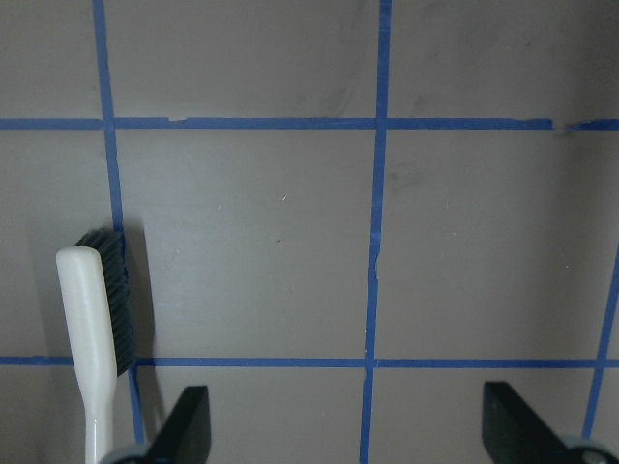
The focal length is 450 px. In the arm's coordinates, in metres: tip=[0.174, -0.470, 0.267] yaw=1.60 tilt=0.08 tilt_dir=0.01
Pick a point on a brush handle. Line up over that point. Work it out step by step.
Brush handle: pixel (78, 263)
Spot straight below the gripper: (326, 240)
Offset right in the image ~ -0.208 m
Offset up in the image ~ -0.002 m
Image right, in the arm's axes = (cos(yaw), sin(yaw)) = (cos(1.60), sin(1.60)) = (-0.029, 1.000)
Image up, in the arm's axes = (-sin(yaw), cos(yaw)) = (-1.000, -0.029)
Move = offset right * image right + offset up * image up = -0.208 * (-0.029, 1.000) + (-0.002) * (-1.000, -0.029) = (0.008, -0.208) m
Target = tip + move = (0.174, -0.470) + (0.008, -0.208) = (0.182, -0.678) m
Distance to move = sqrt(0.008**2 + (-0.208)**2) = 0.208 m
Lined up before the move (within 0.02 m)? 0.208 >= 0.02, so no
